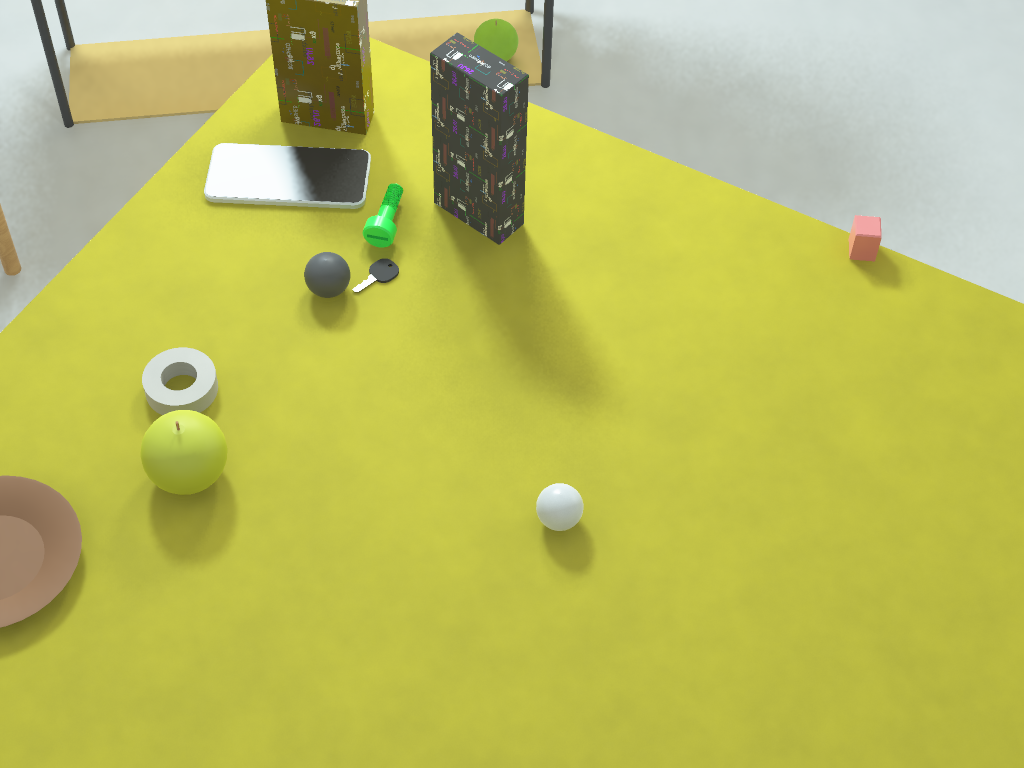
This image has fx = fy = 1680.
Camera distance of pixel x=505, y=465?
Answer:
1.46 meters
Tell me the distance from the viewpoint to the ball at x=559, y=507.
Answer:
1.39 meters
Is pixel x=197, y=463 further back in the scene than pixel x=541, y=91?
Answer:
No
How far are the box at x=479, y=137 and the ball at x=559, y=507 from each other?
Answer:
0.36 meters
